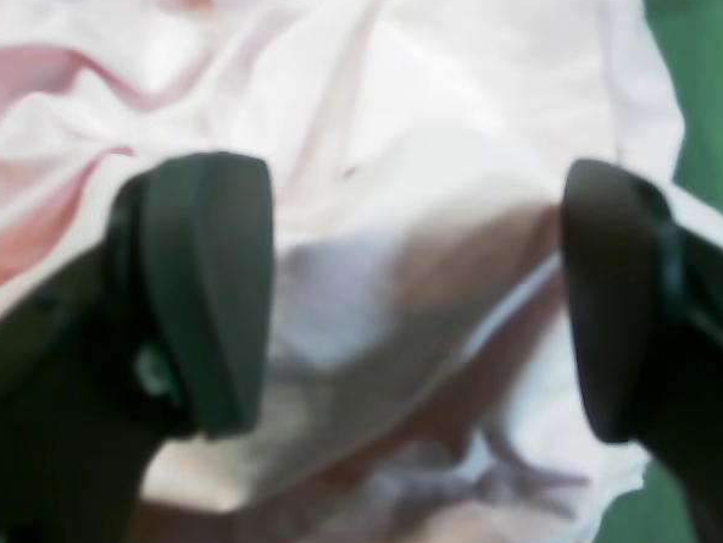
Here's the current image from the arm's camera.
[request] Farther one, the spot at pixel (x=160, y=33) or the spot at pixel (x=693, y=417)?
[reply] the spot at pixel (x=160, y=33)
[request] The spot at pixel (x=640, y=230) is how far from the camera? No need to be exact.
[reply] 8 cm
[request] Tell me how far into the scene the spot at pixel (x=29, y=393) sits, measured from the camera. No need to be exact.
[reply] 7 cm
